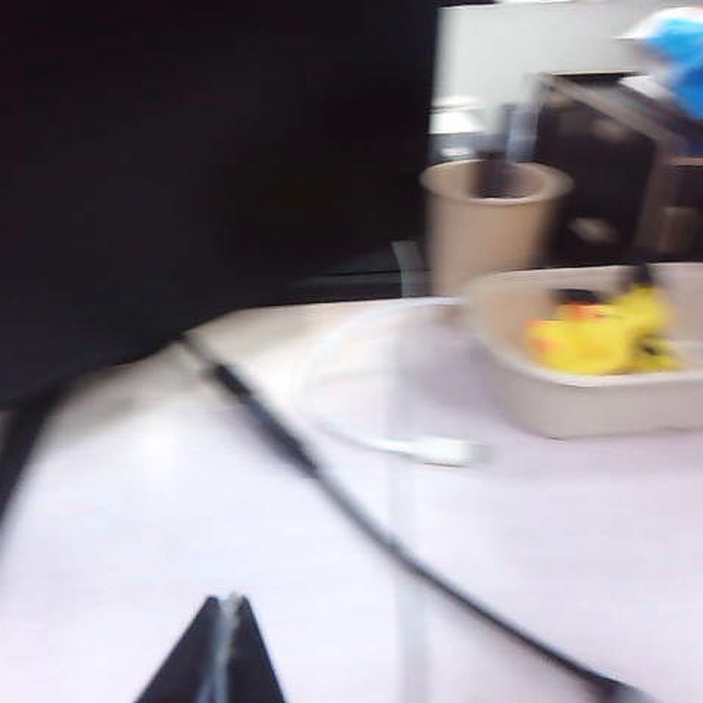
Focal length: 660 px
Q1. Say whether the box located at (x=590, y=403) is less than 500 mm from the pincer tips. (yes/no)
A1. yes

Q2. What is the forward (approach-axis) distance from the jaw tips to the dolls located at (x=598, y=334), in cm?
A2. 24.1 cm ahead.

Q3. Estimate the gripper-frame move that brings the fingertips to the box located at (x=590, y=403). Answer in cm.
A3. The fingertips will meet the box located at (x=590, y=403) after a gripper-frame move of 14.3 cm to the right, 8.9 cm down and 19.3 cm forward.

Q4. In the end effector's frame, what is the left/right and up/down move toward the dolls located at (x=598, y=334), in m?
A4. Go 0.162 m to the right and 0.078 m down.

